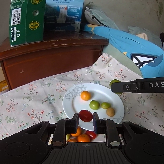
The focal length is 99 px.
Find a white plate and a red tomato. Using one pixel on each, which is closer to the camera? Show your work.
White plate: at (99, 92), depth ≈ 36.7 cm
Red tomato: at (91, 134), depth ≈ 22.8 cm
Compare the depths: 22.8 < 36.7
Answer: red tomato
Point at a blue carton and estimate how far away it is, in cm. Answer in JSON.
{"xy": [65, 14], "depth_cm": 41.4}
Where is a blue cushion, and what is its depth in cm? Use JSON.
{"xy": [136, 49], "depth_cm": 32.4}
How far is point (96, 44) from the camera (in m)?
0.395
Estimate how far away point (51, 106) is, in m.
0.291
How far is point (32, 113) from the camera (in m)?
0.260
